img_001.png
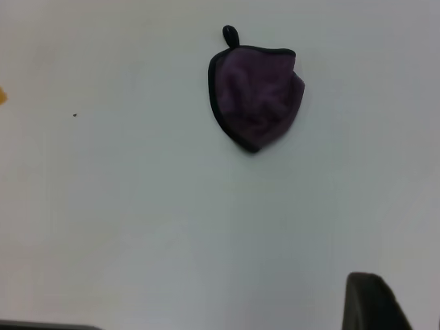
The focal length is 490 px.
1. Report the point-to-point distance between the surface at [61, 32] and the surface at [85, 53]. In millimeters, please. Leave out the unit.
51
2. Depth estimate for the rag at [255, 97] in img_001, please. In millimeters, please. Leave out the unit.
590
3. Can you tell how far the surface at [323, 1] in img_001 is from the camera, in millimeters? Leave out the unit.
713
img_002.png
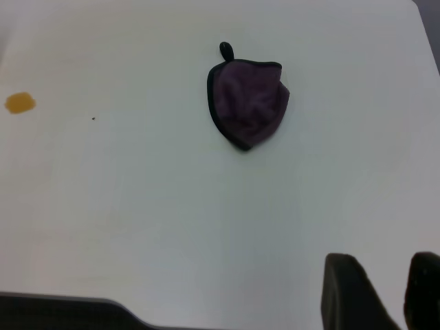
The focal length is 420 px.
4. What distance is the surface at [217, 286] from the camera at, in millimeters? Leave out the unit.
470
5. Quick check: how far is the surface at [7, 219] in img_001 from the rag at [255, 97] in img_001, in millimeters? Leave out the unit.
307
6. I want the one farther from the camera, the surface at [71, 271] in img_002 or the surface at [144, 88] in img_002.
surface at [144, 88] in img_002
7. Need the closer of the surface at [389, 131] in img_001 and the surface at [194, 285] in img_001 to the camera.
surface at [194, 285] in img_001
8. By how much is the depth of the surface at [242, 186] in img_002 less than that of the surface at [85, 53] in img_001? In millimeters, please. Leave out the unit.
99
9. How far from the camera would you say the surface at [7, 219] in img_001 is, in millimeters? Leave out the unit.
507
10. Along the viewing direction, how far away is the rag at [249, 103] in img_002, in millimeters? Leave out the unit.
587
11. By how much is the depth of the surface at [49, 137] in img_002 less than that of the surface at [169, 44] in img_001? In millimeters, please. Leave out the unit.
90
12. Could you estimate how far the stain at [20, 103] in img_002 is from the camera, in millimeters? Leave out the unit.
589
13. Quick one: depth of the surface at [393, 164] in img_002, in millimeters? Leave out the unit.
566
